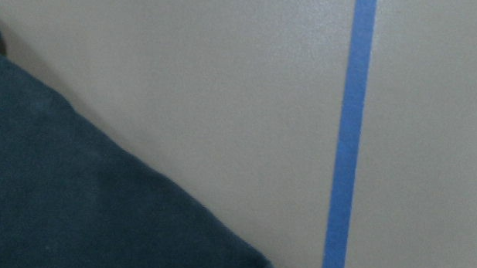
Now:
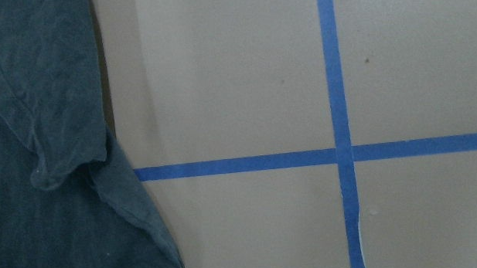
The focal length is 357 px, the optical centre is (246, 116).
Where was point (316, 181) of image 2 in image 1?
out of view
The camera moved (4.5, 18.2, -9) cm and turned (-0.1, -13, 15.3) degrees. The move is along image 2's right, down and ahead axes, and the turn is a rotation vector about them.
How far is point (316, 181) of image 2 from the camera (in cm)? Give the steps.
Match in image 1: out of view, so can't triangulate
Estimated depth ≈ 22.9 cm
